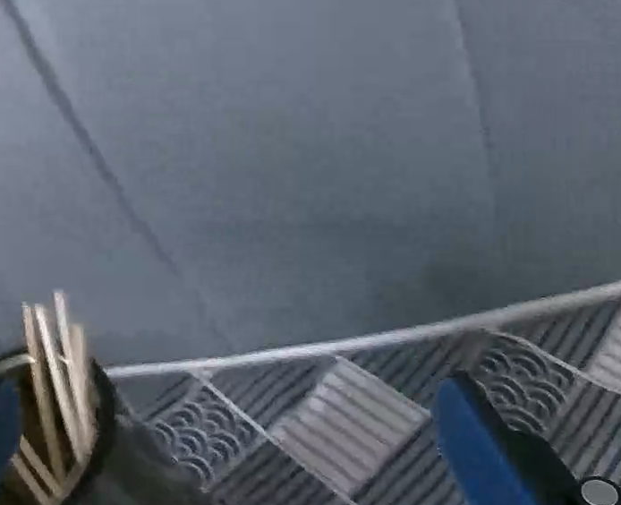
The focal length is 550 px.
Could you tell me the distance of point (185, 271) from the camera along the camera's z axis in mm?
348

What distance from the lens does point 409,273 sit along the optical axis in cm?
34.0

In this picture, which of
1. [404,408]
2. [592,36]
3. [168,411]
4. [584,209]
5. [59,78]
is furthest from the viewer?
[168,411]

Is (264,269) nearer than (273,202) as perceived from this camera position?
No

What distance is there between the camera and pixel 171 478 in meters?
0.217

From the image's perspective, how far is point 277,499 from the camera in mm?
312

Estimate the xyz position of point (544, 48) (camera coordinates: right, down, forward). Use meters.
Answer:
(0.118, -0.097, 0.241)

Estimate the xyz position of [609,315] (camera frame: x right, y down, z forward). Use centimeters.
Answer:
(20.6, 4.4, 33.5)

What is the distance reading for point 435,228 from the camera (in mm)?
316

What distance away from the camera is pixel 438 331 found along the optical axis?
0.372 m

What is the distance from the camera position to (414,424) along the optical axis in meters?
0.328

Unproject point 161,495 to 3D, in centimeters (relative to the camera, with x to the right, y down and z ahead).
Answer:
(-5.7, 9.9, 20.2)

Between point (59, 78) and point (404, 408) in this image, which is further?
point (404, 408)

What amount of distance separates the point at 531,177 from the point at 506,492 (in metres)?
0.237

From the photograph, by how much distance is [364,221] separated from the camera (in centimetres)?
31.5

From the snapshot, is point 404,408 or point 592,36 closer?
point 592,36

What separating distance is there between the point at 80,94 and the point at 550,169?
0.855ft

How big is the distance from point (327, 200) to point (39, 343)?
17.0 centimetres

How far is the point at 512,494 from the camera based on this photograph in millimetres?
82

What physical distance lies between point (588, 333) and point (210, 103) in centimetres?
27.6

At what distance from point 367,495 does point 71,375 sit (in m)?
0.188

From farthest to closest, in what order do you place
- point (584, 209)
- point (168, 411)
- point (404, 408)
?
point (168, 411), point (404, 408), point (584, 209)

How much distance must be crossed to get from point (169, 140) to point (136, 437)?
15.9cm
